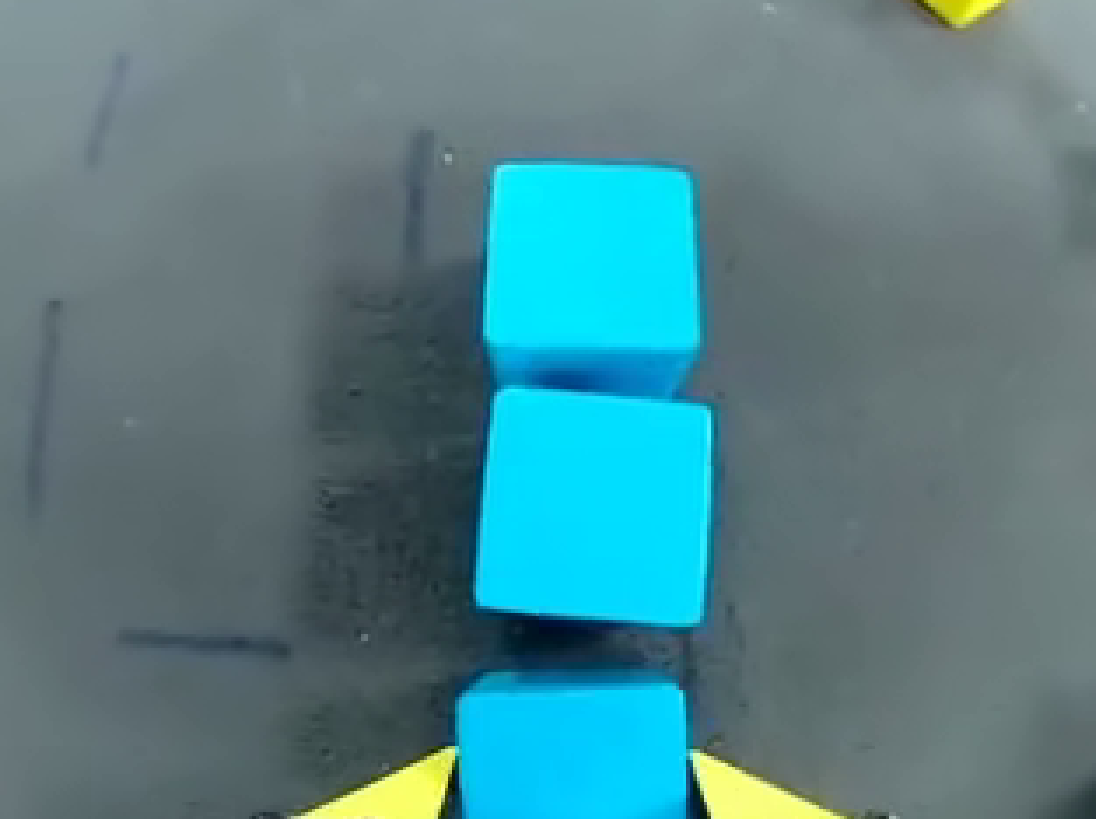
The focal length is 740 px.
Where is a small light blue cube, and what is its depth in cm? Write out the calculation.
Position in the image: (597, 481)
Edge pixels: (480, 497), (707, 518)
Span in pixels = sqrt((707 - 480)^2 + (518 - 497)^2) = 228 px
True span: about 3.0 cm
Depth = focal length * true span / span in pixels = 740 * 3.0 / 228 = 9.7 cm
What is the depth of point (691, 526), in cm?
9.6
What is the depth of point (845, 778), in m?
0.12
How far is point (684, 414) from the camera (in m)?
0.10
